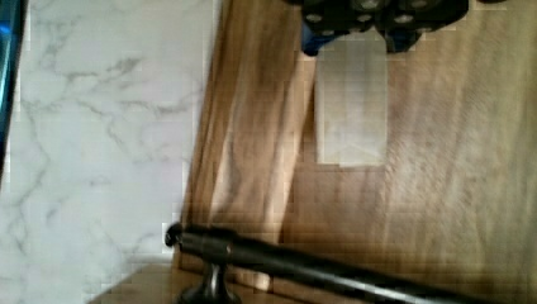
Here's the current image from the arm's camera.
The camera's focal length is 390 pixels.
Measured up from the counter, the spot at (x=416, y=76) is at 0.016 meters.
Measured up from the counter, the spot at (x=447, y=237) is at 0.016 meters.
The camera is 0.344 meters above the counter.
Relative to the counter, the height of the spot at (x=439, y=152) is 0.016 meters.
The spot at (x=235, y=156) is 0.016 meters above the counter.
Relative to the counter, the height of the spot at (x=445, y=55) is 0.017 meters.
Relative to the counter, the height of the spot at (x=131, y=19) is 0.000 meters.
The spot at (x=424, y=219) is 0.016 meters above the counter.
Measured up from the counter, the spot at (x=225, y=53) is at 0.017 meters.
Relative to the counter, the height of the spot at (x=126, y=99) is 0.000 meters.
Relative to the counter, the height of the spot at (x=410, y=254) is 0.015 meters.
